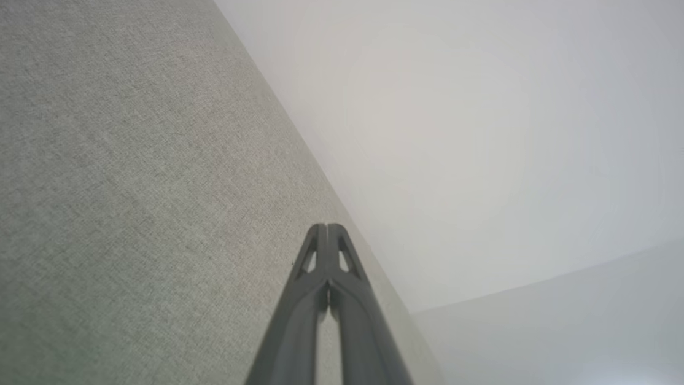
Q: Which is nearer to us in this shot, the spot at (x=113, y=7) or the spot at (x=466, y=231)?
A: the spot at (x=113, y=7)
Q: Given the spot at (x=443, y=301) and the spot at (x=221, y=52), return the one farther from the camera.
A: the spot at (x=443, y=301)
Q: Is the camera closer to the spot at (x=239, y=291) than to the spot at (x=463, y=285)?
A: yes
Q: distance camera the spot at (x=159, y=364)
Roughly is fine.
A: 160 mm
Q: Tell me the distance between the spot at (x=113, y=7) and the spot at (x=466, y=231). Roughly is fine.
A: 727 mm
